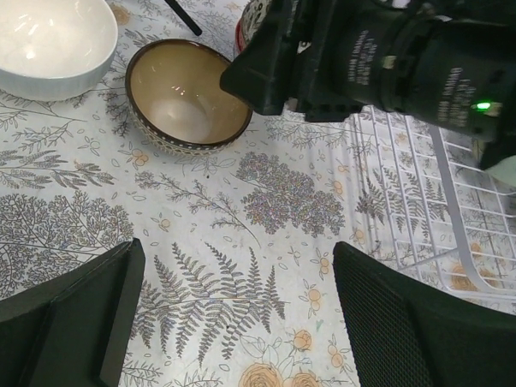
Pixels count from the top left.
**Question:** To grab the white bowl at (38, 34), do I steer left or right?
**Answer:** Left.

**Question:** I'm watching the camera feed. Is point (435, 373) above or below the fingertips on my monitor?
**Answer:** In the photo, point (435, 373) is below the fingertips.

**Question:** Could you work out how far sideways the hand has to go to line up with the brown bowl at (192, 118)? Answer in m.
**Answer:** I'd say 0.048 m left.

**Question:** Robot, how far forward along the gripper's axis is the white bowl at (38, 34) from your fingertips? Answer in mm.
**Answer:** 231 mm.

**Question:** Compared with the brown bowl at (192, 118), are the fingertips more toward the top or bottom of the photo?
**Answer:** The fingertips are nearer the bottom of the photo than the brown bowl at (192, 118).

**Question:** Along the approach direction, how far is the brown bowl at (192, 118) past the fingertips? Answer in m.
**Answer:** Around 0.225 m forward.

